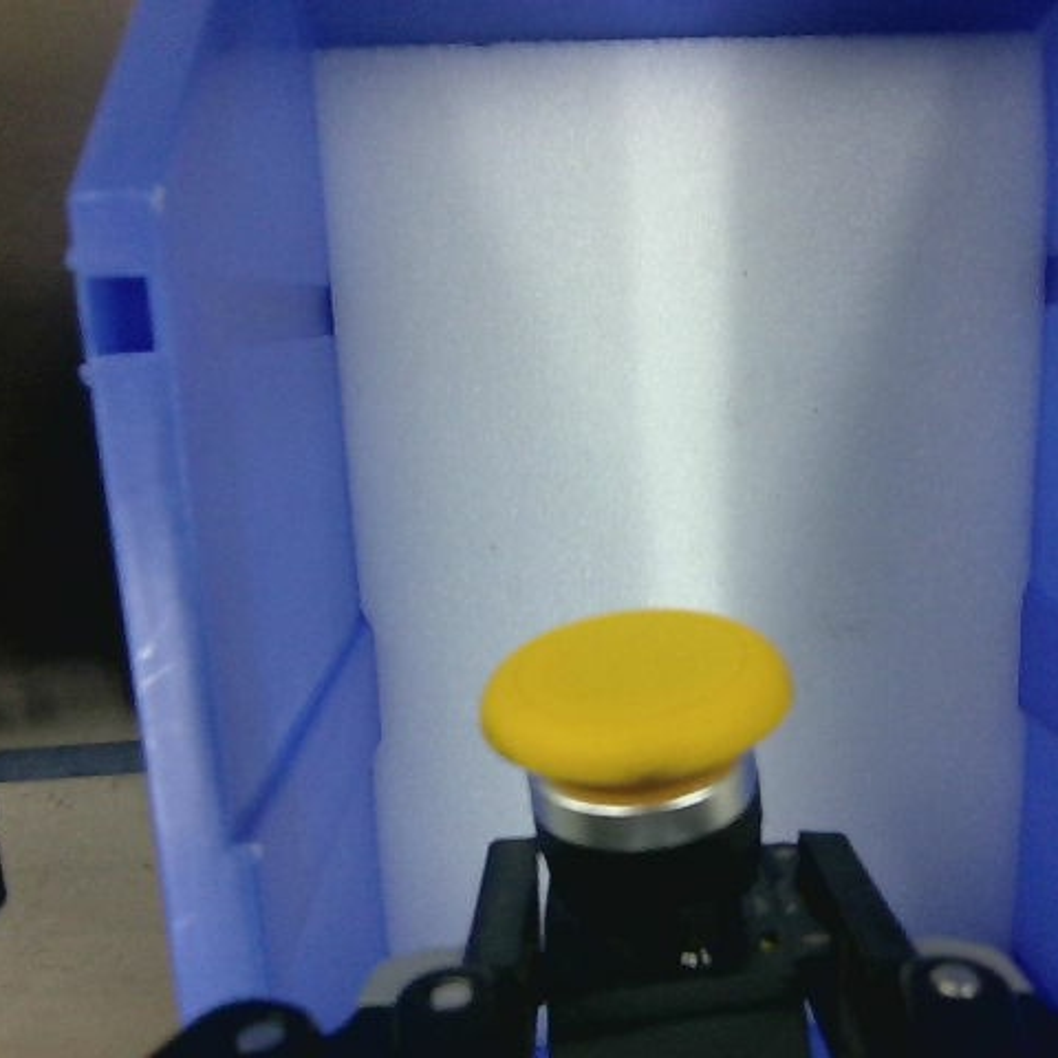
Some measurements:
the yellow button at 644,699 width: 4 centimeters
